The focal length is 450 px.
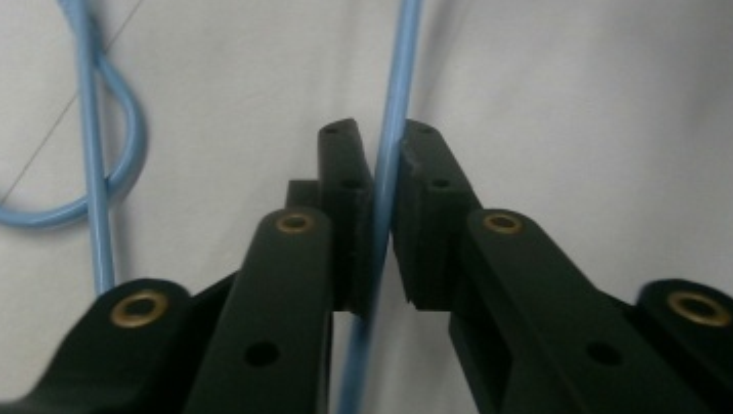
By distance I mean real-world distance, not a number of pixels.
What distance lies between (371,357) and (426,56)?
0.274 feet

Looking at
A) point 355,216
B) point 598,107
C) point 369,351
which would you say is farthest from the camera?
point 598,107

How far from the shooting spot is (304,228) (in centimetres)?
7.7

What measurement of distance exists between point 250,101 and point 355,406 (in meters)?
0.084

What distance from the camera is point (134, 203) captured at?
0.114 m

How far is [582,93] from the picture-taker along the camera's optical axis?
0.126 m

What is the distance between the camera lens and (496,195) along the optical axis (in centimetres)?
11.8

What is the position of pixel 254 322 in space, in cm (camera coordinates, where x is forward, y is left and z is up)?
(5.7, 1.4, -1.5)

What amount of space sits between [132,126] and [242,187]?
3.6cm

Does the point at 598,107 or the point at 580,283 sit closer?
the point at 580,283

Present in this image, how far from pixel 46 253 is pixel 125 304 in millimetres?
69

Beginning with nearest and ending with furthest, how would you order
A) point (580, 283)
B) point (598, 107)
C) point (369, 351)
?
point (580, 283) < point (369, 351) < point (598, 107)

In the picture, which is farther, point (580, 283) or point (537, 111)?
point (537, 111)

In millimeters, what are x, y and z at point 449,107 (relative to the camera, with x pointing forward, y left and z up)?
(124, -23, 28)

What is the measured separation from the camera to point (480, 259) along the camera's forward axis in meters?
0.071

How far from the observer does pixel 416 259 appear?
8.5 cm

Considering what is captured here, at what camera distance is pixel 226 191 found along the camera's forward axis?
11.6cm

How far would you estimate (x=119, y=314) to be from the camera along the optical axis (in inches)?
2.34

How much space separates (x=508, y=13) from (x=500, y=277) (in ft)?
0.321

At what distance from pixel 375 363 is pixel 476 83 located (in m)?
0.080

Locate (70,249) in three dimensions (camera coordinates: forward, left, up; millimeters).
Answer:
(111, 77, -11)

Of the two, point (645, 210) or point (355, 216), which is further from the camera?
point (645, 210)

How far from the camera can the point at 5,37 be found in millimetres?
126
